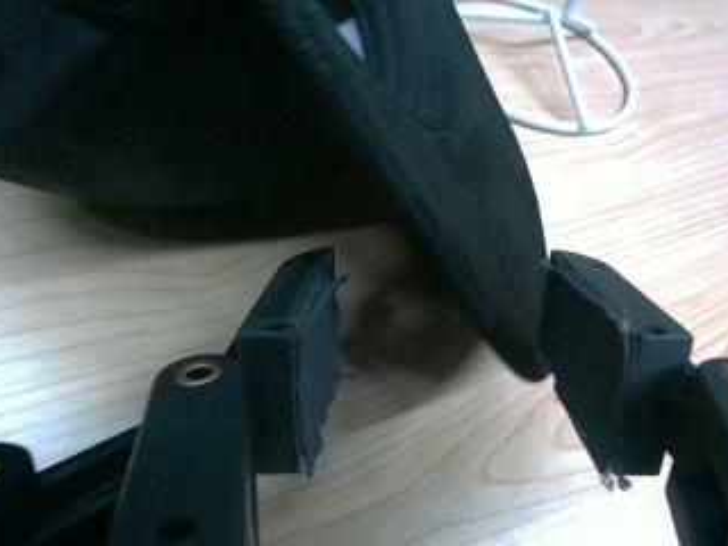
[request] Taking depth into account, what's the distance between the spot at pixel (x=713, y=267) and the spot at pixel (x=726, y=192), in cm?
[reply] The segment joining the spot at pixel (x=713, y=267) and the spot at pixel (x=726, y=192) has a length of 6.4 centimeters.
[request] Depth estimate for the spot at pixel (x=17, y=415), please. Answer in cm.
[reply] The z-distance from the camera to the spot at pixel (x=17, y=415) is 13.6 centimeters.
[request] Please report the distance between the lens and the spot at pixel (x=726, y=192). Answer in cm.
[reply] The spot at pixel (x=726, y=192) lies at roughly 25.0 centimeters from the camera.
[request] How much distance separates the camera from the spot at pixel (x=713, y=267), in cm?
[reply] Measured from the camera, the spot at pixel (x=713, y=267) is 21.5 centimeters away.
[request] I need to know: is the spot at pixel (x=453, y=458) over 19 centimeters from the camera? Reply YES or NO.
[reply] NO
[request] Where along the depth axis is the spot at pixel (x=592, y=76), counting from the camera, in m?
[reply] Relative to the camera, the spot at pixel (x=592, y=76) sits at a depth of 0.292 meters.
